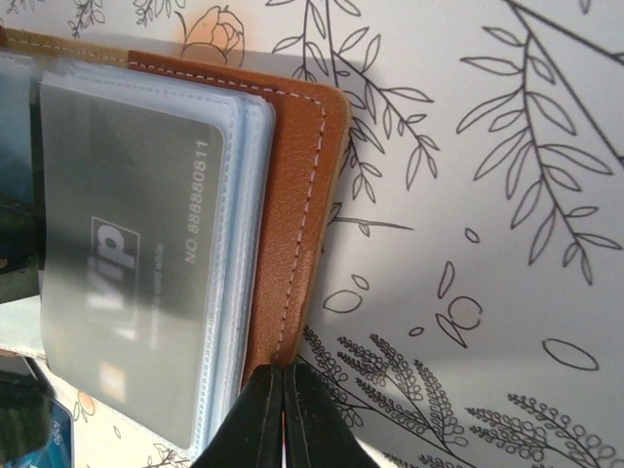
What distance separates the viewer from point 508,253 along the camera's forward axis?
0.232ft

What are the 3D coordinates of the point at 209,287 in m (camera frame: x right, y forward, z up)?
(-0.022, 0.089, -0.011)

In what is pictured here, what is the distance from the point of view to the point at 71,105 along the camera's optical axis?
0.293 ft

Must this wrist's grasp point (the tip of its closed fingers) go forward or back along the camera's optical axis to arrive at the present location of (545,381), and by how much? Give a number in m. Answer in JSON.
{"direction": "back", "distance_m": 0.023}

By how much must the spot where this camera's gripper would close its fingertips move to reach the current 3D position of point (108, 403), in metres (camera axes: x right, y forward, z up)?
(-0.053, 0.021, -0.014)

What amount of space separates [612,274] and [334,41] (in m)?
0.059

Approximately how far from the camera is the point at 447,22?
0.068m

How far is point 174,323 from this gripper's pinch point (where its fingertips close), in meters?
0.031

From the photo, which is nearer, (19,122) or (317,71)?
(317,71)

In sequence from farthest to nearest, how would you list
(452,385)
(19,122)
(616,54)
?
(19,122) → (452,385) → (616,54)

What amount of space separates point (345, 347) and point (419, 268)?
2.4 cm

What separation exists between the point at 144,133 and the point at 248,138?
0.024 metres

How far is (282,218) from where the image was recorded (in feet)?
0.272

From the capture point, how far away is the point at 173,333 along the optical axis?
98 mm

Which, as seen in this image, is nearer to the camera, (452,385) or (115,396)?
(452,385)

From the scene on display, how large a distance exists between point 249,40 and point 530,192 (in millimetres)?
60

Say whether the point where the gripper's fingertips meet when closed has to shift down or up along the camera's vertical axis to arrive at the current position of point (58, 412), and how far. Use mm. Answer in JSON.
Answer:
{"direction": "down", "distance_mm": 35}

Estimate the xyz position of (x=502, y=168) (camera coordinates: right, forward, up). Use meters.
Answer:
(0.030, 0.069, 0.010)

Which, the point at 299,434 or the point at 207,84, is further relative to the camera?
the point at 207,84

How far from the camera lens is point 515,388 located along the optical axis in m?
0.075

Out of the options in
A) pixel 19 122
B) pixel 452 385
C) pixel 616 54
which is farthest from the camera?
pixel 19 122

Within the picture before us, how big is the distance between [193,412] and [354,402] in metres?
0.042

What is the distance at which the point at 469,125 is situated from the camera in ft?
0.228

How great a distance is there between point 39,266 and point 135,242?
4.0cm

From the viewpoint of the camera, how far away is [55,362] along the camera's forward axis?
11.9 centimetres

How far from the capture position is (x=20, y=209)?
0.103 m

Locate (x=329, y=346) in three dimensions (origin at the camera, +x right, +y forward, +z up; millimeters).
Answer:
(3, 91, -24)
